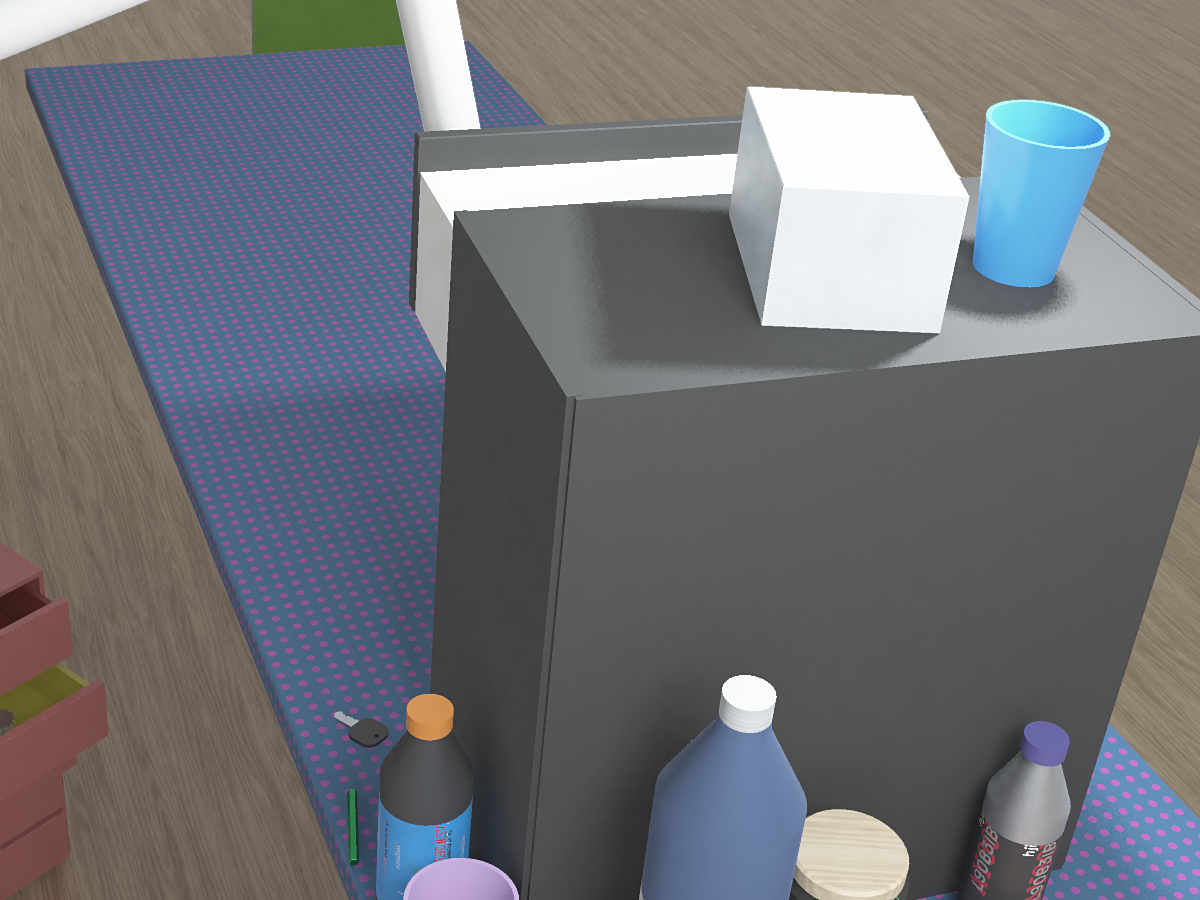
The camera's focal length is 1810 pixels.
So how far is point (151, 43) from the bottle at (1020, 821)? -> 4.31 meters
So how far is the cup at (1033, 187) from point (1179, 475)? -> 0.22 meters
So how far is the key at (363, 730) from point (1080, 753)? -> 0.54 meters
So how far is point (810, 810) from point (398, 770)? -> 0.28 meters
